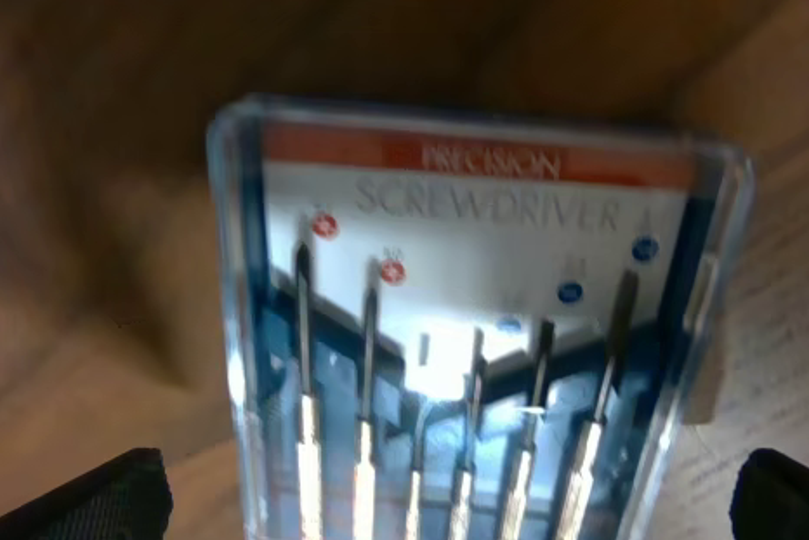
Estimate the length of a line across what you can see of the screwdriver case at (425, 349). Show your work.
Real size ≈ 8.7 cm
Opposite edges: (226, 349), (703, 349)
Size in the image = 703 − 226 = 477 px
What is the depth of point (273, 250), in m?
0.094
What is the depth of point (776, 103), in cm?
8.1
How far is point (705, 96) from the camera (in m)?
0.082
